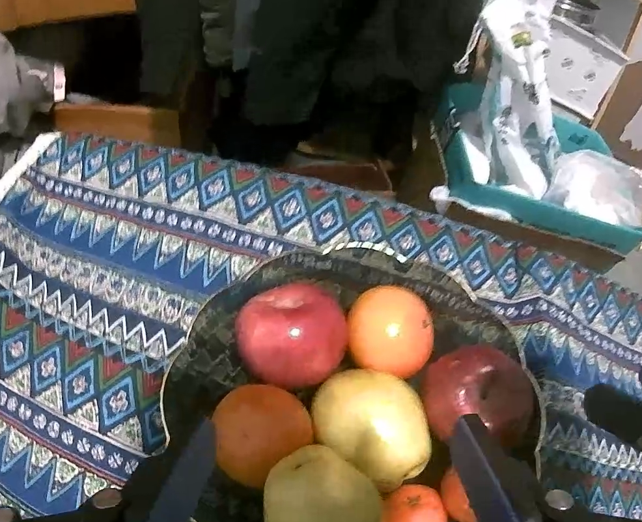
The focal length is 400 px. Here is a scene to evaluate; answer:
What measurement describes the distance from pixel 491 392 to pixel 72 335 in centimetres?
30.9

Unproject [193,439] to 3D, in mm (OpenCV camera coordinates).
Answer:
(-35, 47, 95)

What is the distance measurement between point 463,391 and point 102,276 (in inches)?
11.56

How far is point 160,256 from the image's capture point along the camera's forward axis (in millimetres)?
327

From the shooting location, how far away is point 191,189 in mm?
358

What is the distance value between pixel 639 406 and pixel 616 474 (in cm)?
22.7

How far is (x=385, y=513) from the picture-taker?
194mm

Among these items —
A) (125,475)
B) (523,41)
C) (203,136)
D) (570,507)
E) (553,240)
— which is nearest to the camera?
(570,507)

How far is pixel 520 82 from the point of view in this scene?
444 millimetres

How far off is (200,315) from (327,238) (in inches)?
5.56

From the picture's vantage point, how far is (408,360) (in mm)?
250

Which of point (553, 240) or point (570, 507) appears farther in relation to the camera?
point (553, 240)

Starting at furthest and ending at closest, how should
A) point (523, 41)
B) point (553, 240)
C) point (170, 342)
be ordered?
1. point (553, 240)
2. point (523, 41)
3. point (170, 342)

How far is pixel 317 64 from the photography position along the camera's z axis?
0.493m

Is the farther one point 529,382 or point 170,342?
point 170,342

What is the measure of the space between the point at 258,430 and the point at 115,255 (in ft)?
0.689

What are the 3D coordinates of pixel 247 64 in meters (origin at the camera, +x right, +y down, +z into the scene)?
(-0.098, -0.265, 0.483)

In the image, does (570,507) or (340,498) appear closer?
(570,507)

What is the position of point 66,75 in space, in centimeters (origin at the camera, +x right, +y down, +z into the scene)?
(-57.3, -44.1, 70.6)

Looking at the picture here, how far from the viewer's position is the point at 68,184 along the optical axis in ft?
1.154

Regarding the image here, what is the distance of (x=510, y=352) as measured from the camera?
0.843 feet

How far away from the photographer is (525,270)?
1.113ft

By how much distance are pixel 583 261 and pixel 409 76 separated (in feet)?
1.287
